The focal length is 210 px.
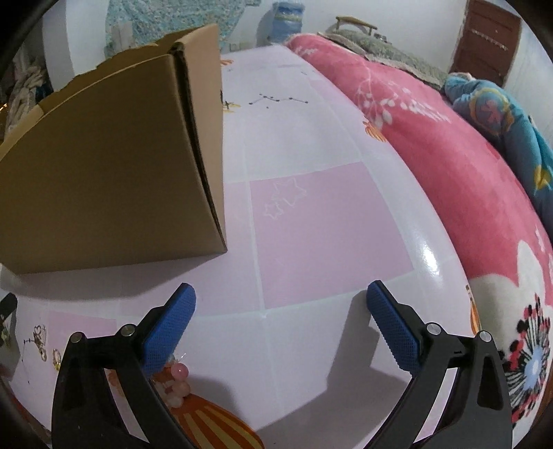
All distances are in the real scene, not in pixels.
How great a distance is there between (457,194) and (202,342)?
0.216 metres

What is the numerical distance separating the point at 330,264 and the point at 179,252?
0.089 meters

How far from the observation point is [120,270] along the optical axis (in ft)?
0.362

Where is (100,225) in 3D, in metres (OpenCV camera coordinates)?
(-0.089, -0.001, 0.075)

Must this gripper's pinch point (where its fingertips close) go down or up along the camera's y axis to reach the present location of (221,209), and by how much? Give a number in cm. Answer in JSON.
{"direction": "up", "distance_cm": 4.6}

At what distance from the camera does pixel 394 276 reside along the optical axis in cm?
11.4

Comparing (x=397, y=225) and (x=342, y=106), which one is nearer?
(x=397, y=225)

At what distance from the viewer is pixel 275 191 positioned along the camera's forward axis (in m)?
0.152

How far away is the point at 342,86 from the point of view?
0.888 feet

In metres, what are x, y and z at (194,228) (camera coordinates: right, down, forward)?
(-0.043, 0.001, 0.097)

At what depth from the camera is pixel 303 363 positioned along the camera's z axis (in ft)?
0.310

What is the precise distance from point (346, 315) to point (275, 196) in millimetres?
92

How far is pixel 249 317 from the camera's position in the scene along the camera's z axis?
0.106m

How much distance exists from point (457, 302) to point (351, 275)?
81 millimetres

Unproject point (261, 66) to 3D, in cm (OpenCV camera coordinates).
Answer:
(-4.1, -30.8, 32.1)

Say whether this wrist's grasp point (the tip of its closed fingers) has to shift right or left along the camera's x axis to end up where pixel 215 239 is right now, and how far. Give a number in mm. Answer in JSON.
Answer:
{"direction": "left", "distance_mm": 37}

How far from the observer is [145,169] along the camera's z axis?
0.197 ft

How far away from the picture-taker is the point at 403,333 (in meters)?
0.065

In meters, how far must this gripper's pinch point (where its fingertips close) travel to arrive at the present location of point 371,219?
0.073

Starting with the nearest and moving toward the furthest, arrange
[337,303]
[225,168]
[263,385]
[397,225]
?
[263,385] < [337,303] < [397,225] < [225,168]

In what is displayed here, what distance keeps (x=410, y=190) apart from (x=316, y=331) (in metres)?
0.130

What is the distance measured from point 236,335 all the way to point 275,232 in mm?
67

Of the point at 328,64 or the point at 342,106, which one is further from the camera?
the point at 328,64

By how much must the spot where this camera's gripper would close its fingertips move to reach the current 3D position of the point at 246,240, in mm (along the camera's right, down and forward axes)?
(-24, -28, 2)

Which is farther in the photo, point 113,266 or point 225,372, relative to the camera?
point 113,266

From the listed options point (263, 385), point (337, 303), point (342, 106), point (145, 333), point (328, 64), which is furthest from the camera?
point (328, 64)

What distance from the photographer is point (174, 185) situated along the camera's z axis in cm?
7.1
